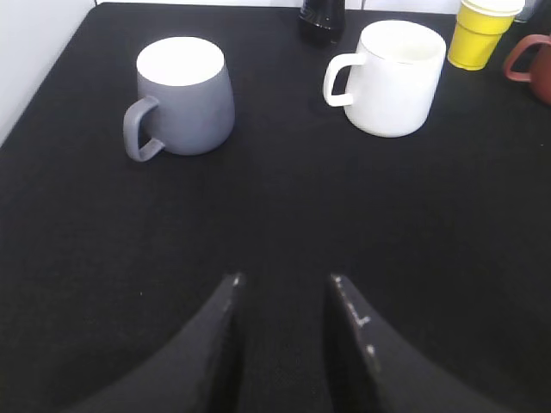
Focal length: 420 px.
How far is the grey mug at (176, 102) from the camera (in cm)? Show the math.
Physical size ≈ 10.3 cm
Edges: (169, 38), (183, 155)
Size in the image = √((183 - 169)² + (155 - 38)²) = 118 px
Distance from the camera = focal length × physical size / size in the image = 420 × 10.3 / 118 = 36.7 cm
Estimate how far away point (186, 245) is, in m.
0.33
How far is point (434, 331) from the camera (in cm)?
29.3
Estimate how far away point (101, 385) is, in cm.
26.2
